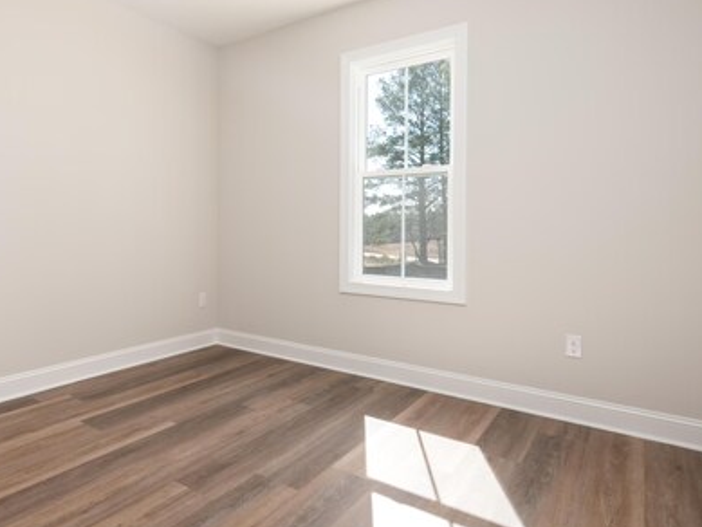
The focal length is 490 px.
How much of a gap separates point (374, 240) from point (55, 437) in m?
2.35

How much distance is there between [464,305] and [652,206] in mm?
1114

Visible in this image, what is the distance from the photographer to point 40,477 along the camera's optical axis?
198 cm

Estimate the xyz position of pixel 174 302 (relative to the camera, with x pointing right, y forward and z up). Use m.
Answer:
(-1.49, 3.96, -0.32)

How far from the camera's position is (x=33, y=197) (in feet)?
9.54

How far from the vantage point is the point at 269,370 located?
3630mm

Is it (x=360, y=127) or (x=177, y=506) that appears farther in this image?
(x=360, y=127)

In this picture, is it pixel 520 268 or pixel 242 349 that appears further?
pixel 242 349

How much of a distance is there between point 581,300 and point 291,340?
2111 mm

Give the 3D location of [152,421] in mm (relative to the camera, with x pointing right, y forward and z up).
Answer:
(-1107, 2625, -871)

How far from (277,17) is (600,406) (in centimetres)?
337

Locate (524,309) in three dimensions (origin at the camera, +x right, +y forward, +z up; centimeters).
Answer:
(99, 301, -26)

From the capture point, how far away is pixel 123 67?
3407 millimetres

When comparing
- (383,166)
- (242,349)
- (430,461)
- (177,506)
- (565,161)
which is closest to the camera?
(177,506)

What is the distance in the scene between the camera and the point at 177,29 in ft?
12.5

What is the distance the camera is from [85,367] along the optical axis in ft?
10.7

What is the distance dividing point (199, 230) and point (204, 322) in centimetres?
82

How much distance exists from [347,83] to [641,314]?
91.8 inches

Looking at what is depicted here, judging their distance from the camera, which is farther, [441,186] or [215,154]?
[215,154]

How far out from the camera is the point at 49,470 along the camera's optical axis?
2.05 meters

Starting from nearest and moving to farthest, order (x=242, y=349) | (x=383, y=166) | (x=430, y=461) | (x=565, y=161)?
(x=430, y=461), (x=565, y=161), (x=383, y=166), (x=242, y=349)

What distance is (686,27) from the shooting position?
2538 millimetres

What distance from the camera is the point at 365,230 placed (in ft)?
12.1
